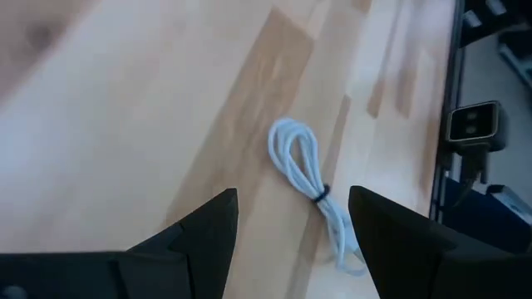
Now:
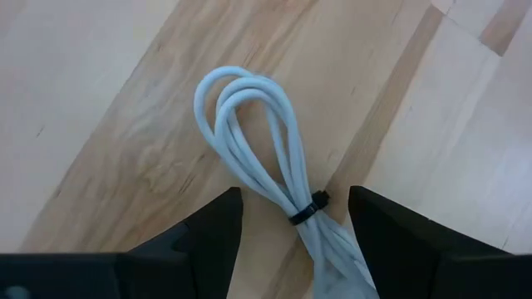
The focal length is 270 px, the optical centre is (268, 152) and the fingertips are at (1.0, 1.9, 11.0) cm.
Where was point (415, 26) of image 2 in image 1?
[339, 105]
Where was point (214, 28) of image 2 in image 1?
[247, 111]
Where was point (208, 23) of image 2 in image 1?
[245, 105]
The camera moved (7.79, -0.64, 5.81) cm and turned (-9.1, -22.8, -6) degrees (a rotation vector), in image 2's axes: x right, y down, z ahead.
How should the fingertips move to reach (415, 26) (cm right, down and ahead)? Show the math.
In image 1: (339, 105)
Lens distortion: small
Without the rotation = (339, 105) rotated by (9.1, 22.8, 6) degrees = (492, 59)
Shift in x = 492 - 415 = 77 px
Pixels from centre = 492 - 268 = 224 px
Depth = (focal length × move right - pixels from centre × move ahead) / shift = (270 × 7.79 - 224 × 5.81) / 77 = (2103.3 - 1301.44) / 77 = 801.86 / 77 = 10.4 cm
Right of the camera = (x - centre x) × depth / focal length = (415 - 268) × 10.4 / 270 = 5.7 cm
Down from the camera = (y - centre y) × depth / focal length = (26 - 152) × 10.4 / 270 = -4.9 cm
Offset = (right, down, depth) - fingertips = (5.7, -4.9, 10.4) - (1.0, 1.9, 11.0) = (4.7, -6.8, -0.6) cm
If I closed now, would that point be between the fingertips? no
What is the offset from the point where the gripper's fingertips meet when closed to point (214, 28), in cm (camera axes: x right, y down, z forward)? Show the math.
In image 1: (247, 111)
Lens distortion: small
Without the rotation = (247, 111) rotated by (9.1, 22.8, 6) degrees = (366, 65)
Shift in x = 366 - 214 = 152 px
Pixels from centre = 366 - 268 = 98 px
Depth = (focal length × move right - pixels from centre × move ahead) / shift = (270 × 7.79 - 98 × 5.81) / 152 = (2103.3 - 569.38) / 152 = 1533.92 / 152 = 10.1 cm
Right of the camera = (x - centre x) × depth / focal length = (214 - 268) × 10.1 / 270 = -2.0 cm
Down from the camera = (y - centre y) × depth / focal length = (28 - 152) × 10.1 / 270 = -4.6 cm
Offset = (right, down, depth) - fingertips = (-2.0, -4.6, 10.1) - (1.0, 1.9, 11.0) = (-3.0, -6.5, -0.9) cm
If I closed now, would that point be between the fingertips? no
